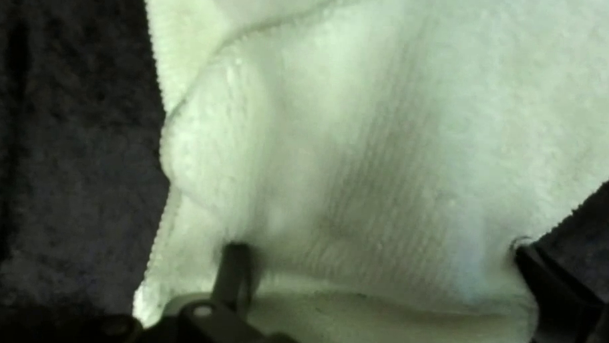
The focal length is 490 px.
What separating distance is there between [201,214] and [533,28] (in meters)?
0.102

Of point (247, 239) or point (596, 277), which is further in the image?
point (596, 277)

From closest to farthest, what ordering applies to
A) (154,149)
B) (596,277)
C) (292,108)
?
(292,108) → (154,149) → (596,277)

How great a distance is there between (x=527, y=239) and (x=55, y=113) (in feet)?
0.479

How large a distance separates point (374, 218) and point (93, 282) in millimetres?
107

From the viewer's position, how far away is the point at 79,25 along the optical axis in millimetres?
141

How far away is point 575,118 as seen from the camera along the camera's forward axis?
131 mm

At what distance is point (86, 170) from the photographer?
15.8 centimetres

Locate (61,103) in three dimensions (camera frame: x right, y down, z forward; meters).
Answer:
(-0.075, -0.021, 0.149)

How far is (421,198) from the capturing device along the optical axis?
132mm

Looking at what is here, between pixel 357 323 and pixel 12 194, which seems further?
pixel 12 194

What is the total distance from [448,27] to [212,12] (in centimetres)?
6.1

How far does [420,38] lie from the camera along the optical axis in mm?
122

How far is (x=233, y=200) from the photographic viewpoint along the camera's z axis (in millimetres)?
141

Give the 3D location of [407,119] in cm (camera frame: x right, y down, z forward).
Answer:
(2.6, -1.3, 12.7)

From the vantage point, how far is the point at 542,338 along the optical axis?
0.140 meters

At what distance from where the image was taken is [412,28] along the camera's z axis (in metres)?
0.122

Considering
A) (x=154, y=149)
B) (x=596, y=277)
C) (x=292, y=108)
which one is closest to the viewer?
(x=292, y=108)

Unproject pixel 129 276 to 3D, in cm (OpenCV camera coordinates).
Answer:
(-6.4, 3.8, 17.4)

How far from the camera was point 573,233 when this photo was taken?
181mm

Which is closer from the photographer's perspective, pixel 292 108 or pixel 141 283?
pixel 292 108

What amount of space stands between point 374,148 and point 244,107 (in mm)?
36

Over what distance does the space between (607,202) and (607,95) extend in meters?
0.063
